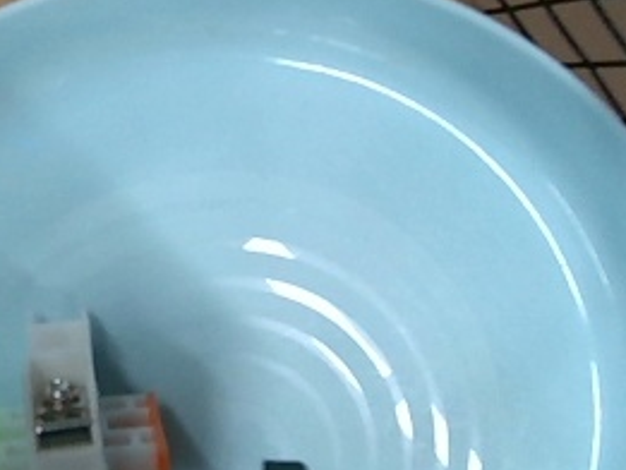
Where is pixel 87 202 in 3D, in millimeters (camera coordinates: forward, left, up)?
(157, 39, 6)

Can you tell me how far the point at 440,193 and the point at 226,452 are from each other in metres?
0.061

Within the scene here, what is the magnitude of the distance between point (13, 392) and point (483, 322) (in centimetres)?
8.6

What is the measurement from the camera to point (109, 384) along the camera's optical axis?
0.165 meters

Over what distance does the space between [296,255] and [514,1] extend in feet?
0.193

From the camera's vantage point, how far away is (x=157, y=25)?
14.9cm

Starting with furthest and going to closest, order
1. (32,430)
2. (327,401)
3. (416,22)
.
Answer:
(327,401)
(416,22)
(32,430)

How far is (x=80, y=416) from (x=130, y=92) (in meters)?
0.054

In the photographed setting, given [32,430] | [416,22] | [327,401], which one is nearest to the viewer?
[32,430]

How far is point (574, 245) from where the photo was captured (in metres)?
0.176

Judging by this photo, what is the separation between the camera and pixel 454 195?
17.1 centimetres

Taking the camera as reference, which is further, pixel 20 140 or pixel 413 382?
pixel 413 382

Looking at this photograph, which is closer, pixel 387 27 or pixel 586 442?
pixel 387 27

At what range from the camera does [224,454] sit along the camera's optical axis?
174mm

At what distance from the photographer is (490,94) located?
16.3 centimetres

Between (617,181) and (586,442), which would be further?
(586,442)

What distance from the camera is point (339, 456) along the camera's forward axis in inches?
7.07

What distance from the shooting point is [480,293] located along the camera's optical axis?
6.99 inches

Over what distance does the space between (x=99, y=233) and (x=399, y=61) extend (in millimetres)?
59

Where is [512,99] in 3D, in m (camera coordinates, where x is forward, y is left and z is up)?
(0.163, -0.033, 0.023)

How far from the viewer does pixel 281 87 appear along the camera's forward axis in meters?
0.160

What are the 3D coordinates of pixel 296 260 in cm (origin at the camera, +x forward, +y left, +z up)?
(16.9, 0.4, -0.4)

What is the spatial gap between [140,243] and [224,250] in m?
0.015
